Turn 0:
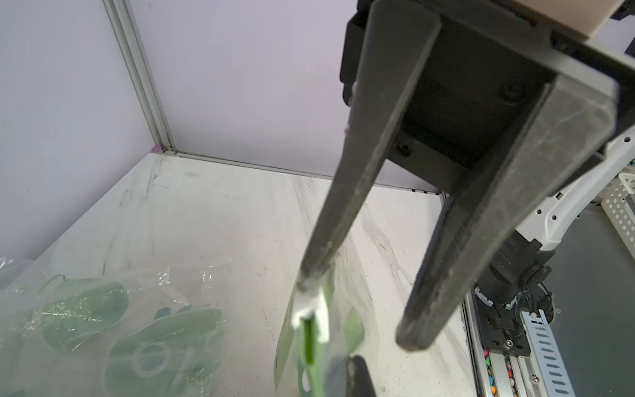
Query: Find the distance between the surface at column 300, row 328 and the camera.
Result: Approx. 3.7 inches.
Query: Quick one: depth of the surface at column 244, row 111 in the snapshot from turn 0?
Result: Approx. 28.8 inches.
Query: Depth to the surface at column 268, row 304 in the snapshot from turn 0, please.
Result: Approx. 19.1 inches.
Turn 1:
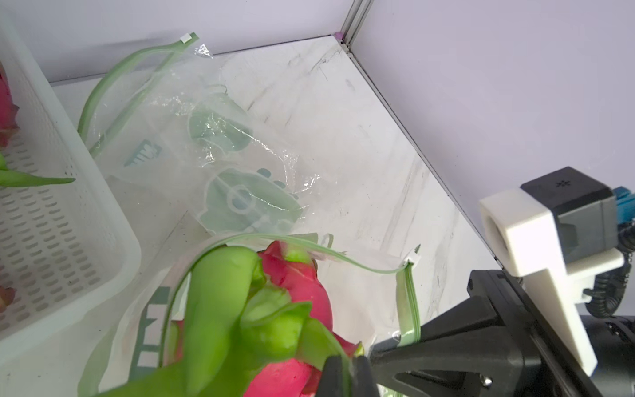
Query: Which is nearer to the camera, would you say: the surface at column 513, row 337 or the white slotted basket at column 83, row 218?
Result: The surface at column 513, row 337.
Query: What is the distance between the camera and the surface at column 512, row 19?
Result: Approx. 20.0 inches.
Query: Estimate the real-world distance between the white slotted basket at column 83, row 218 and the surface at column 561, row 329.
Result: Approx. 19.1 inches.
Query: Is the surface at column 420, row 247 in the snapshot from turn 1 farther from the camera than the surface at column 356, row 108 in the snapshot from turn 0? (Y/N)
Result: Y.
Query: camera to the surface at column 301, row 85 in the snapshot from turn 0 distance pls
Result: Approx. 26.1 inches.
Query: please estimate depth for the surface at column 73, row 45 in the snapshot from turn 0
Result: Approx. 22.9 inches.
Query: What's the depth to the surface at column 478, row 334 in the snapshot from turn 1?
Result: Approx. 6.3 inches.
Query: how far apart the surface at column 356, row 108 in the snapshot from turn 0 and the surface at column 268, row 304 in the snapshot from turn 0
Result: Approx. 17.5 inches.
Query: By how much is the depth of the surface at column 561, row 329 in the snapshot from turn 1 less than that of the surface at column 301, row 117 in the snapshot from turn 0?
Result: 22.6 inches.
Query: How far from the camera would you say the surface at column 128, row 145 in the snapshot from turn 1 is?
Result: Approx. 18.4 inches.
